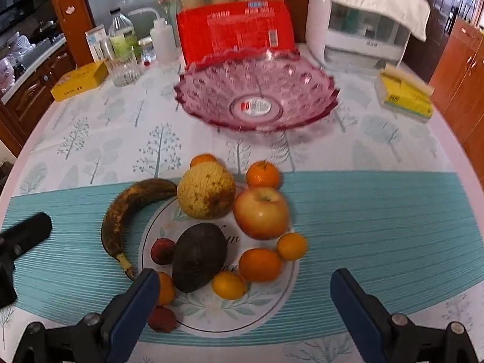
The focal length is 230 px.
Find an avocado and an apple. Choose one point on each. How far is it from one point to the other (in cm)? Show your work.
Avocado: pixel (201, 250), depth ≈ 23.4 cm
Apple: pixel (260, 209), depth ≈ 24.6 cm
Offset in the image plane ≈ 7.4 cm
Depth offset = 24.6 - 23.4 = 1.2 cm
Distance = sqrt(offset in the image plane^2 + depth offset^2) = sqrt(7.4^2 + 1.2^2) = 7.5 cm
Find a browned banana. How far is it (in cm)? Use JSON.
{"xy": [146, 192], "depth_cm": 29.5}
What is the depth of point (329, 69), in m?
0.491
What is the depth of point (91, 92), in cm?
48.6
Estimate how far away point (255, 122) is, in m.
0.385
